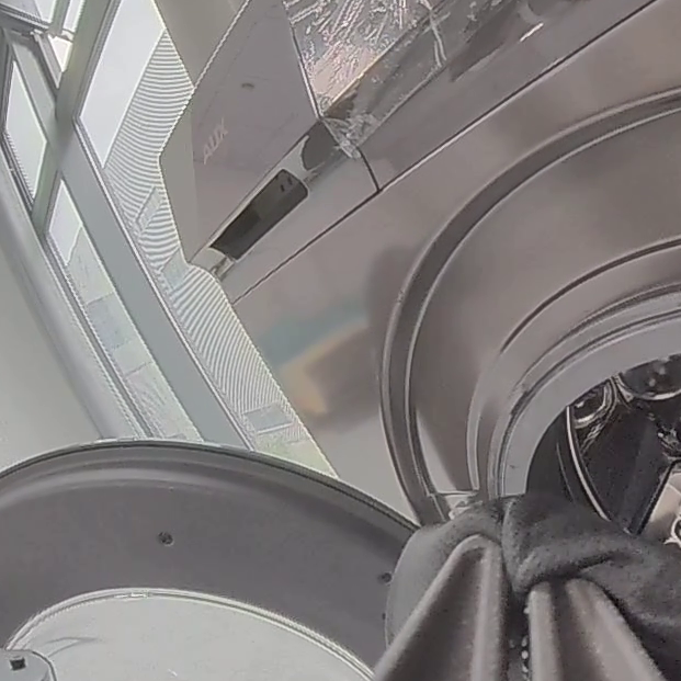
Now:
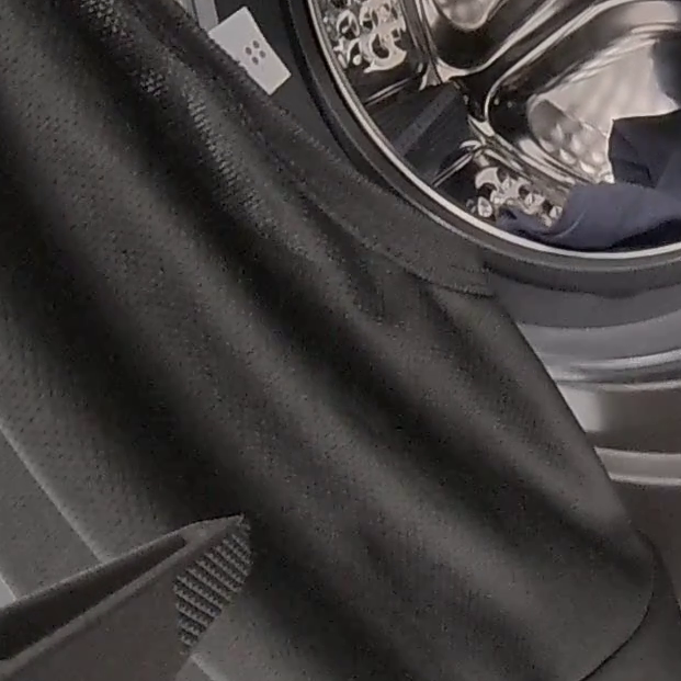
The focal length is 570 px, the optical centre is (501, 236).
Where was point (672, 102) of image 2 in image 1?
out of view
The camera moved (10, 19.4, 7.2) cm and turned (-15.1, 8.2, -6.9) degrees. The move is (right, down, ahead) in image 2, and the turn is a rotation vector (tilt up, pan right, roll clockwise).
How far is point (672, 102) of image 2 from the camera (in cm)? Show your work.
In image 1: out of view, so can't triangulate
Depth by eye ≈ 46.2 cm
